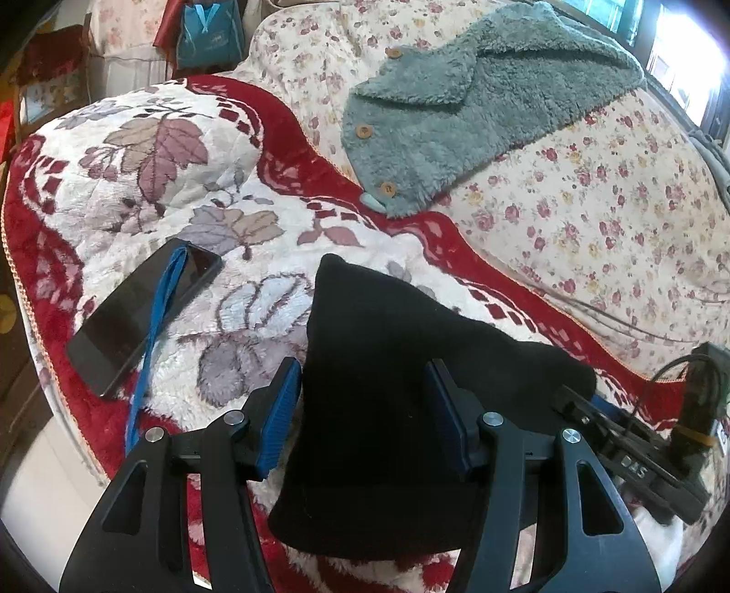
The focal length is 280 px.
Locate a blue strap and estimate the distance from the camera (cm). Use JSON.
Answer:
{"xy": [155, 329], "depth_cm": 16.4}

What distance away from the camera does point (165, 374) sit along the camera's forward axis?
0.503ft

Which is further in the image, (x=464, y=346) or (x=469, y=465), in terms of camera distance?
(x=464, y=346)

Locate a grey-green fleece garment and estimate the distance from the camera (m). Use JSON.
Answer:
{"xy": [479, 101], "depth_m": 0.359}

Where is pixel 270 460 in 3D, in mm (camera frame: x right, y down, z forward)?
(-27, 48, 71)

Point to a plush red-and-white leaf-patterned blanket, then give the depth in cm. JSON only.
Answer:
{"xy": [137, 183], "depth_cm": 22.8}

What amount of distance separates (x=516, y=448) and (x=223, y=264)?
0.815 ft

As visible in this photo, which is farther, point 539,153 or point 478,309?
point 539,153

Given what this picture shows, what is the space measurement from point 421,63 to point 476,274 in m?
0.38

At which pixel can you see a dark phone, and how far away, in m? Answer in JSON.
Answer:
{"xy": [137, 315], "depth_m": 0.169}

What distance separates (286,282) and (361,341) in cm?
12.6

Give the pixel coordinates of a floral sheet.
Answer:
(616, 205)

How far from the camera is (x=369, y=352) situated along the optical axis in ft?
0.42

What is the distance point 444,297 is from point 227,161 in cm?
34.0

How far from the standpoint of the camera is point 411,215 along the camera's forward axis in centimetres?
40.4

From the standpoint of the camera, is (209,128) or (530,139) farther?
(530,139)

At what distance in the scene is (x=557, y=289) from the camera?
15.27 inches

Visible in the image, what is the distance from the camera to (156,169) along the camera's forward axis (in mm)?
244

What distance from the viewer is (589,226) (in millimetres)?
357

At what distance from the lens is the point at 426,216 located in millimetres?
388

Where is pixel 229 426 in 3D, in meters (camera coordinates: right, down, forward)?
(-0.040, 0.038, 0.072)

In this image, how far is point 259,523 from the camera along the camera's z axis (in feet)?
0.38
